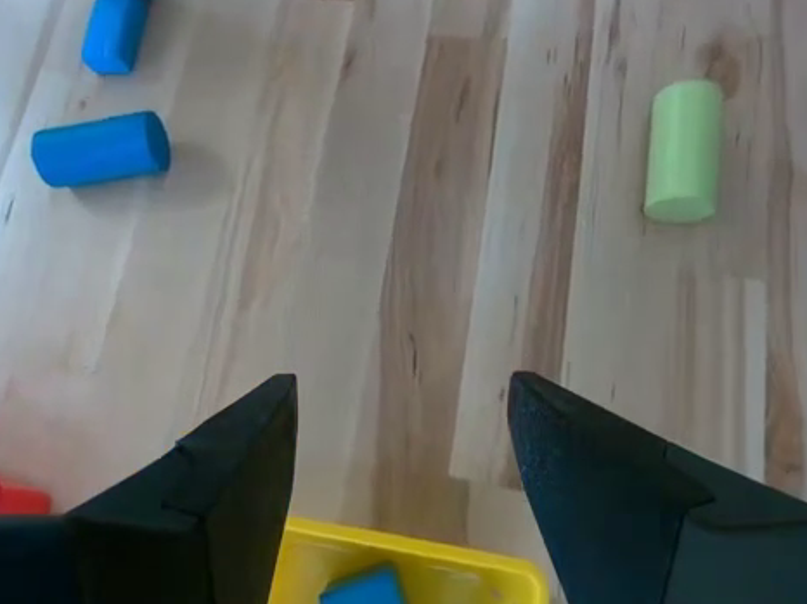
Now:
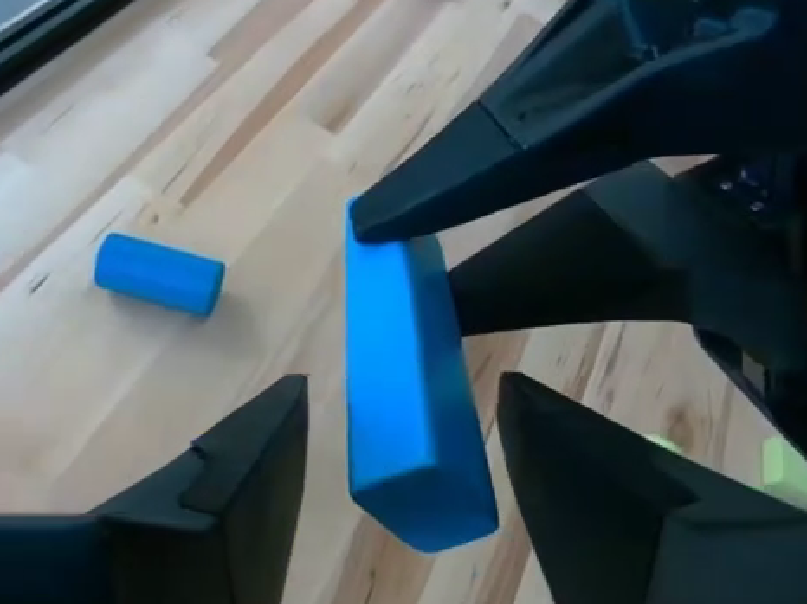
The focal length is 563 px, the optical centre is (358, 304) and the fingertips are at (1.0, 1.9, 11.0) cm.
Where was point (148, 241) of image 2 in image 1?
[71, 125]
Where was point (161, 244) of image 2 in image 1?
[84, 122]
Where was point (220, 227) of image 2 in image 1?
[144, 83]
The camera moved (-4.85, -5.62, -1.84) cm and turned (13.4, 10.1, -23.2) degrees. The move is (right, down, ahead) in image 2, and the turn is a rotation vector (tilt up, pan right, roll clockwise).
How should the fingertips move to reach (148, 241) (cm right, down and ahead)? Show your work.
In image 1: (71, 125)
Lens distortion: small
With the camera's turn undone = (71, 125) rotated by (-13.4, -10.1, 23.2) degrees = (36, 130)
Shift in x = 36 − 148 = -112 px
Pixels from centre = 36 − 358 = -322 px
Depth = (focal length × move right − pixels from centre × move ahead) ÷ shift = (563 × (-4.85) − (-322) × (-1.84)) ÷ (-112) = (-2730.55 − 592.48) ÷ (-112) = -3323.03 ÷ (-112) = 29.7 cm
Right of the camera = (x − centre x) × depth ÷ focal length = (148 − 358) × 29.7 ÷ 563 = -11.1 cm
Down from the camera = (y − centre y) × depth ÷ focal length = (241 − 304) × 29.7 ÷ 563 = -3.3 cm
Offset = (right, down, depth) − fingertips = (-11.1, -3.3, 29.7) − (1.0, 1.9, 11.0) = (-12.1, -5.2, 18.7) cm
If I closed now, would that point be between the fingertips? no
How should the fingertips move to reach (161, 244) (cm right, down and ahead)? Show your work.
In image 1: (84, 122)
Lens distortion: small
With the camera's turn undone = (84, 122) rotated by (-13.4, -10.1, 23.2) degrees = (50, 133)
Shift in x = 50 − 161 = -111 px
Pixels from centre = 50 − 358 = -308 px
Depth = (focal length × move right − pixels from centre × move ahead) ÷ shift = (563 × (-4.85) − (-308) × (-1.84)) ÷ (-111) = (-2730.55 − 566.72) ÷ (-111) = -3297.27 ÷ (-111) = 29.7 cm
Right of the camera = (x − centre x) × depth ÷ focal length = (161 − 358) × 29.7 ÷ 563 = -10.4 cm
Down from the camera = (y − centre y) × depth ÷ focal length = (244 − 304) × 29.7 ÷ 563 = -3.2 cm
Offset = (right, down, depth) − fingertips = (-10.4, -3.2, 29.7) − (1.0, 1.9, 11.0) = (-11.4, -5.1, 18.7) cm
If I closed now, would that point be between the fingertips? no
